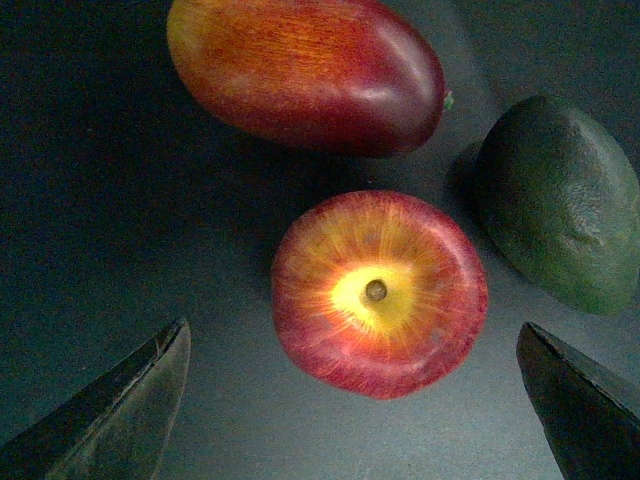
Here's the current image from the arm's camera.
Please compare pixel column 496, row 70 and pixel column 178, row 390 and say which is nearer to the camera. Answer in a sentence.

Pixel column 178, row 390 is closer to the camera.

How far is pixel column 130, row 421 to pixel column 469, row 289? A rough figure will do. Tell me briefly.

Just about 9 cm.

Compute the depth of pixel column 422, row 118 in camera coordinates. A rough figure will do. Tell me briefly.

Close to 13 cm.

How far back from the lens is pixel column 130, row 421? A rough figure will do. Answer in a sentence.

It's about 7 cm away.

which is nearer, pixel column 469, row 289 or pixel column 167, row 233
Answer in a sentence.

Pretty sure it's pixel column 469, row 289.

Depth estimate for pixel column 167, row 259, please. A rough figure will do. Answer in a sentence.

I'd say 17 cm.

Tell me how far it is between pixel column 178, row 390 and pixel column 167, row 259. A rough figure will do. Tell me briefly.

Around 9 cm.

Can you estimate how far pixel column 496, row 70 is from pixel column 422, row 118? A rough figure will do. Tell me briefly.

Looks like 9 cm.

